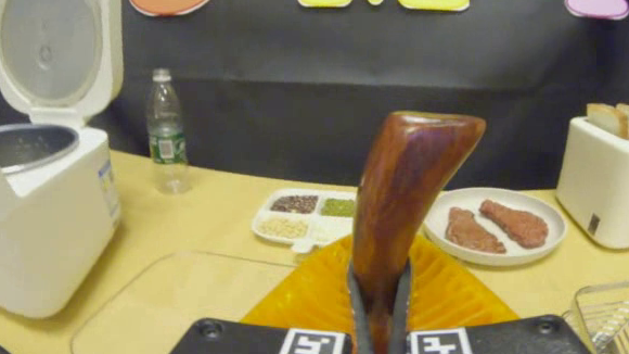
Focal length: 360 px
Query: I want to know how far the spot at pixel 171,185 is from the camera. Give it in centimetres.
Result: 57.8cm, roughly.
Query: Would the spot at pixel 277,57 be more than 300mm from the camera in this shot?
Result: yes
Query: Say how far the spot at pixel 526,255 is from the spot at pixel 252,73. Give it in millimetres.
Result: Best guess: 606mm.
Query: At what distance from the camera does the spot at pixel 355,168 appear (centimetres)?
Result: 69.9cm.
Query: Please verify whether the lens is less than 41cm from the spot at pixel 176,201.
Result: no
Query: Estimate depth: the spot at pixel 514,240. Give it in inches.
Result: The depth is 16.1in.
